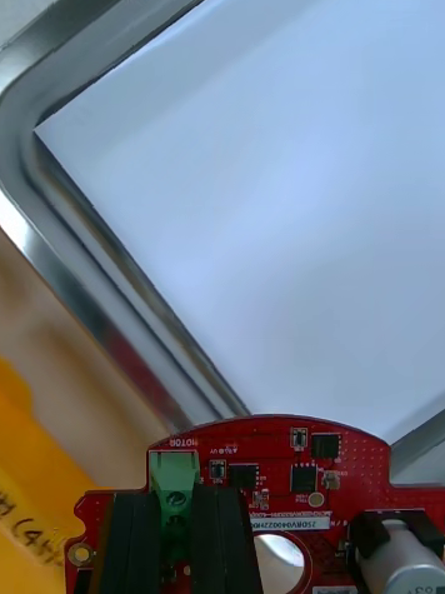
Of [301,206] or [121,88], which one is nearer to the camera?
[121,88]

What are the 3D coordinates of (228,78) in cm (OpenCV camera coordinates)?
(0.2, -8.6, 18.9)

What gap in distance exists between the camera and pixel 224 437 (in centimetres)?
12.2

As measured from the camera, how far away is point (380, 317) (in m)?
0.227

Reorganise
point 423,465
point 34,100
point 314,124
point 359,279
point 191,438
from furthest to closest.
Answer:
point 423,465
point 359,279
point 314,124
point 34,100
point 191,438

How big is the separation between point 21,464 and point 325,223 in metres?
0.152

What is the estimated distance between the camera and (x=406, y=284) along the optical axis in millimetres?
225

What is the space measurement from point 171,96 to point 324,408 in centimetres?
15.4

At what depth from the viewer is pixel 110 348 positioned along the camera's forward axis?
0.183m

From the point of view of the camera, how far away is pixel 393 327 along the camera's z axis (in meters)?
0.230

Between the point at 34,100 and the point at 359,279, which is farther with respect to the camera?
the point at 359,279

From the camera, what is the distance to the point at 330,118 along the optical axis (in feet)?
0.655

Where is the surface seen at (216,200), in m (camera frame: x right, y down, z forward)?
(-0.002, -0.040, 0.202)

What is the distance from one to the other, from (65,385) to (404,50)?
0.659 ft

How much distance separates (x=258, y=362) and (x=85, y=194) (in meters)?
0.105

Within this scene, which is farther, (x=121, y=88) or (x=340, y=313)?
(x=340, y=313)

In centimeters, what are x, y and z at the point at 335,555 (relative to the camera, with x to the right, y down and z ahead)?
(2.8, 6.5, 12.9)

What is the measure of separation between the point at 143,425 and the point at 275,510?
0.381ft

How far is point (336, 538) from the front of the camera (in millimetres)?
129

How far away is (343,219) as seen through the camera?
8.36 inches

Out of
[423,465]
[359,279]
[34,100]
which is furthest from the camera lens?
[423,465]

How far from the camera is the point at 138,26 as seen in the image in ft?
0.561

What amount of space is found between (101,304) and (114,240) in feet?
0.107
